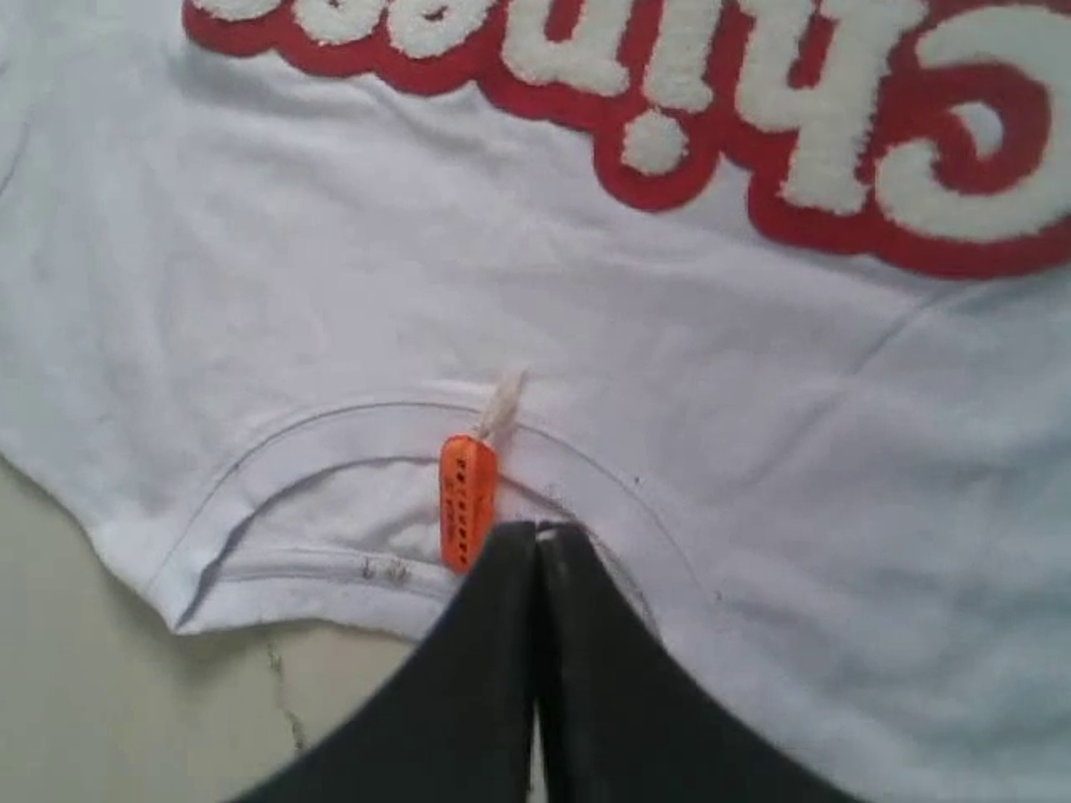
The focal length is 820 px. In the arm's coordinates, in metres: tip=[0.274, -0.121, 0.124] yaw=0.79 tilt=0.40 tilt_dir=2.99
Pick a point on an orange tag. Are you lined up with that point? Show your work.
Orange tag: at (466, 464)
Going straight down, the gripper lands at: (647, 451)
Offset right in the picture ≈ -0.053 m
Offset up in the picture ≈ -0.003 m
Picture right, in the arm's axes = (cos(yaw), sin(yaw)) = (cos(0.79), sin(0.79)) = (0.704, 0.710)
Picture up, in the arm's axes = (-sin(yaw), cos(yaw)) = (-0.710, 0.704)
Move = offset right × picture right + offset up × picture up = -0.053 × (0.704, 0.710) + (-0.003) × (-0.710, 0.704) = (-0.035, -0.040) m
Goal = tip + move = (0.274, -0.121) + (-0.035, -0.040) = (0.239, -0.161) m
Length of the move = √((-0.035)² + (-0.040)²) = 0.053 m
Lined up (within 0.02 m)? 0.053 ≥ 0.02, so no
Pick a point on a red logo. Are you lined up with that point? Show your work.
Red logo: at (897, 129)
Going straight down, the gripper lands at: (647, 451)
Offset right in the picture ≈ 0.070 m
Offset up in the picture ≈ 0.094 m
Picture right, in the arm's axes = (cos(yaw), sin(yaw)) = (cos(0.79), sin(0.79)) = (0.704, 0.710)
Picture up, in the arm's axes = (-sin(yaw), cos(yaw)) = (-0.710, 0.704)
Move = offset right × picture right + offset up × picture up = 0.070 × (0.704, 0.710) + 0.094 × (-0.710, 0.704) = (-0.017, 0.116) m
Goal = tip + move = (0.274, -0.121) + (-0.017, 0.116) = (0.257, -0.005) m
Length of the move = √((-0.017)² + 0.116²) = 0.117 m
Lined up (within 0.02 m)? 0.117 ≥ 0.02, so no
